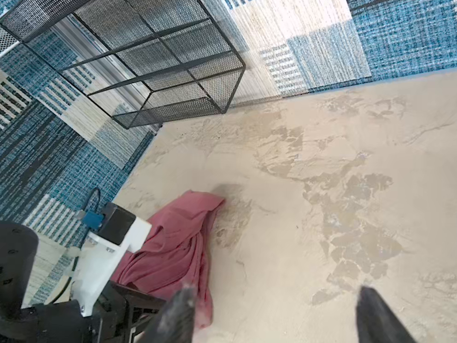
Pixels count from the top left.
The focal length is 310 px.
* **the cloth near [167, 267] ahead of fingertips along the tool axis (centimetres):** 25.4
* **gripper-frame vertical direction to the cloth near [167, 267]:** down
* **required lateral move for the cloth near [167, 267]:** left
